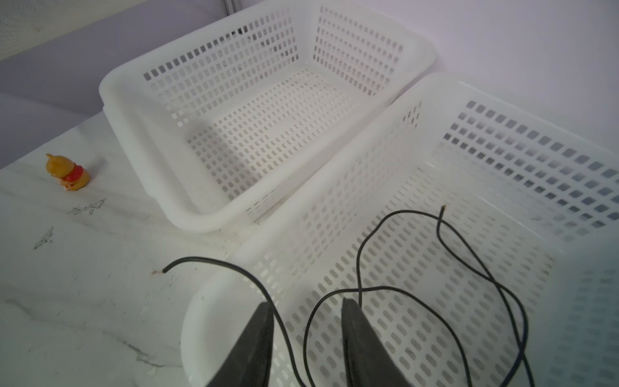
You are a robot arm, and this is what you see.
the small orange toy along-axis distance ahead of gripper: 21.4 centimetres
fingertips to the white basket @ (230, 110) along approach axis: 32.4 centimetres
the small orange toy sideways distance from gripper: left 31.7 centimetres
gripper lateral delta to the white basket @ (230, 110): left 12.2 centimetres
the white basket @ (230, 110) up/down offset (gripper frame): up 3.0 centimetres
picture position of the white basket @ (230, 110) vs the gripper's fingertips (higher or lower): higher
